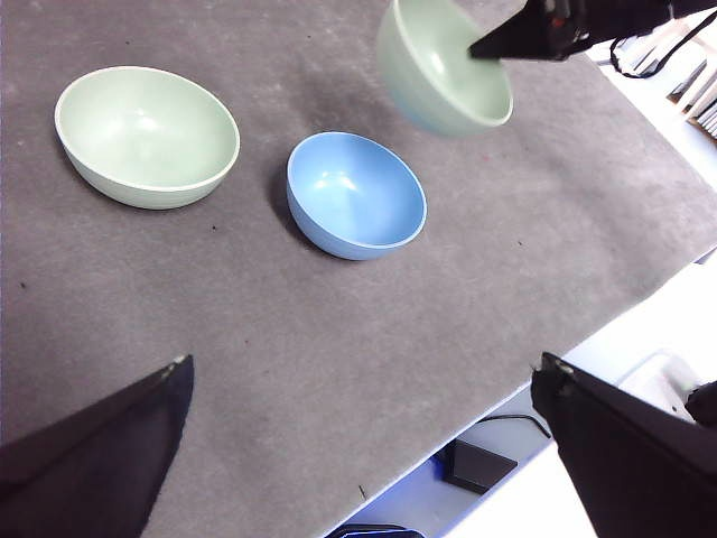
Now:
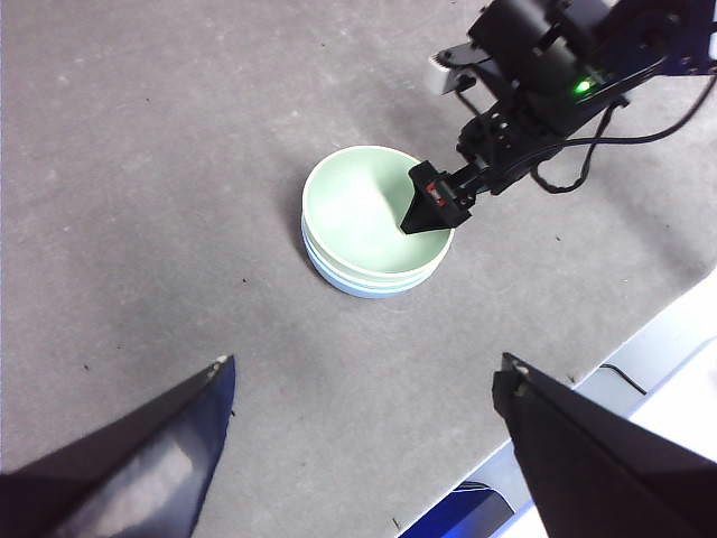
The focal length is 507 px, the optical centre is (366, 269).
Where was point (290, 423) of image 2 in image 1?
[254, 375]
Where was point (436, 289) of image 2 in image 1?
[409, 268]
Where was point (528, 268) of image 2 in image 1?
[494, 264]
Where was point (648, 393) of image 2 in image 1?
hidden
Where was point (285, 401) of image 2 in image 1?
[249, 353]
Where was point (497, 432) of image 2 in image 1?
[468, 409]
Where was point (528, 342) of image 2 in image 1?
[494, 330]
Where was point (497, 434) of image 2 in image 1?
[467, 411]
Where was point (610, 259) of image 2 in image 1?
[565, 268]
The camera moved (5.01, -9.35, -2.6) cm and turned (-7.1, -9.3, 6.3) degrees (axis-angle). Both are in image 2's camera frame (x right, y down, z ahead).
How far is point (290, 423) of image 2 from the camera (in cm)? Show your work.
Same point in image 1: (254, 375)
Lens distortion: small
Corrected for the turn = (254, 375) rotated by (7.1, 9.3, -6.3) degrees = (348, 316)
Parallax in y = 316 - 423 = -107 px
Pixels from centre = 316 - 269 = 47 px
Depth = (focal length × move down - pixels from centre × move ahead) / parallax = (507 × (-9.35) - 47 × (-2.6)) / (-107) = (-4740.45 - (-122.2)) / (-107) = -4618.25 / (-107) = 43.2 cm
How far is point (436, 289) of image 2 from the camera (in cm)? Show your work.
Same point in image 1: (409, 268)
Lens distortion: small
Corrected for the turn = (409, 268) rotated by (7.1, 9.3, -6.3) degrees = (491, 194)
Parallax in y = 194 - 289 = -95 px
Pixels from centre = 194 - 269 = -75 px
Depth = (focal length × move down - pixels from centre × move ahead) / parallax = (507 × (-9.35) - (-75) × (-2.6)) / (-95) = (-4740.45 - 195) / (-95) = -4935.45 / (-95) = 52.0 cm
